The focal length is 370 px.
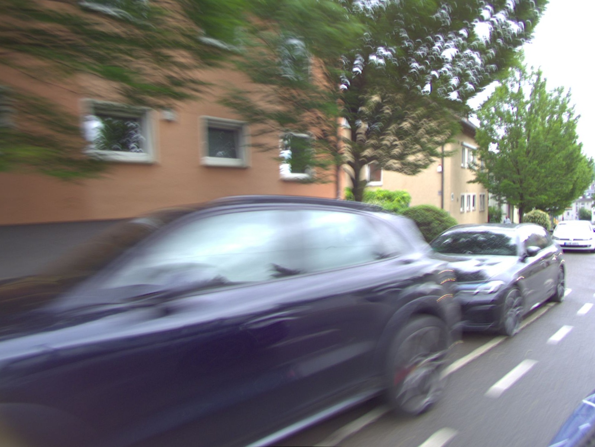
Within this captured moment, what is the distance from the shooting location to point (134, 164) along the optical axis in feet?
26.2

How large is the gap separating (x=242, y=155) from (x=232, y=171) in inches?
24.6

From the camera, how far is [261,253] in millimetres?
4122

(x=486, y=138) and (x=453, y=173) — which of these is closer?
(x=486, y=138)

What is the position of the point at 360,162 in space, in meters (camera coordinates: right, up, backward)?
(1.29, 1.19, -7.55)

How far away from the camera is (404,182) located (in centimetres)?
2202

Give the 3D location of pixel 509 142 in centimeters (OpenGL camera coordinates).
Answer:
(1195, 441, -2077)

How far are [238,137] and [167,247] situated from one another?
28.0 ft

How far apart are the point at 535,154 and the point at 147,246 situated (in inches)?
786

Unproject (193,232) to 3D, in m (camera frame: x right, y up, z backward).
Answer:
(-0.58, -0.05, -2.07)

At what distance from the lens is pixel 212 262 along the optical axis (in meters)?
3.55

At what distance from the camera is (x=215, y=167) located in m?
9.35

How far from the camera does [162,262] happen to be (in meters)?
3.60

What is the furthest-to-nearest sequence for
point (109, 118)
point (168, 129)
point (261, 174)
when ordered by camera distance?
point (261, 174) → point (168, 129) → point (109, 118)

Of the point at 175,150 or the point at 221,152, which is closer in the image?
the point at 175,150

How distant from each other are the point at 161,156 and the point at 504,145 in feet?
52.5

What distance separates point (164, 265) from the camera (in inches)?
137

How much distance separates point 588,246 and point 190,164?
1755 centimetres

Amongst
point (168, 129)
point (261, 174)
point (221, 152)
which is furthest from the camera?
point (261, 174)

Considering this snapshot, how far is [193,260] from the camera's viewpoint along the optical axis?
3450mm

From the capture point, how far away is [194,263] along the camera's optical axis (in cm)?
349

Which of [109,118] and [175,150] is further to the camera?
[175,150]

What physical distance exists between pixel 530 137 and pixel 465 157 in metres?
4.65
